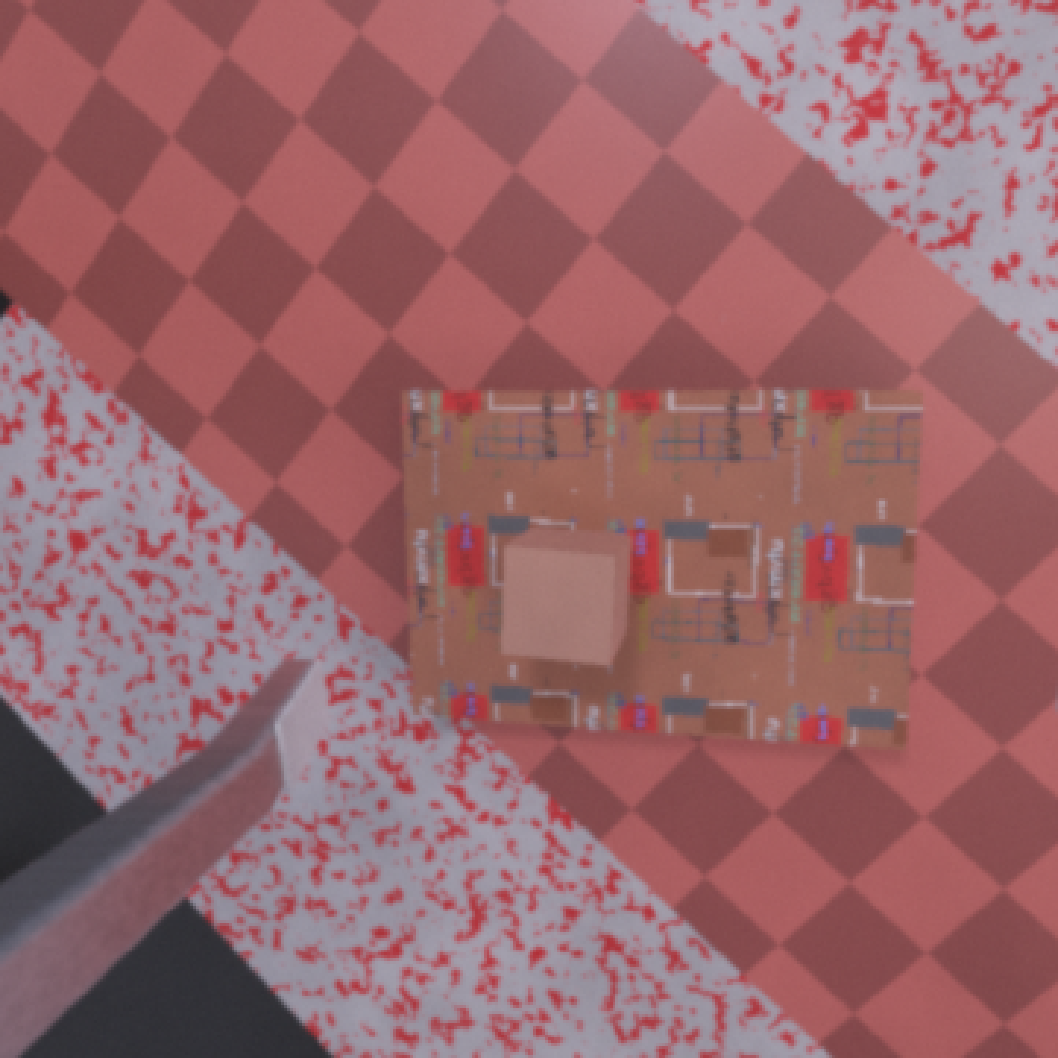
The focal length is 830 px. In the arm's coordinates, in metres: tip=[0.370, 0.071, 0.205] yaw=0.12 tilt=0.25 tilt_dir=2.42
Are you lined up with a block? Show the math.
Block: at (567, 596)
Spot straight below the gripper: (728, 492)
Error right in the image ≈ -0.049 m
Error up in the image ≈ -0.028 m
Image right, in the arm's axes = (cos(yaw), sin(yaw)) = (cos(0.12), sin(0.12)) = (0.993, 0.120)
Image up, in the arm's axes = (-sin(yaw), cos(yaw)) = (-0.120, 0.993)
Move = error right * image right + error up * image up = -0.049 * (0.993, 0.120) + (-0.028) * (-0.120, 0.993) = (-0.045, -0.034) m
New position = tip + move = (0.370, 0.071) + (-0.045, -0.034) = (0.325, 0.037) m
Length of the move = sqrt((-0.045)^2 + (-0.034)^2) = 0.056 m
Lined up (within 0.02 m)? 0.056 >= 0.02, so no
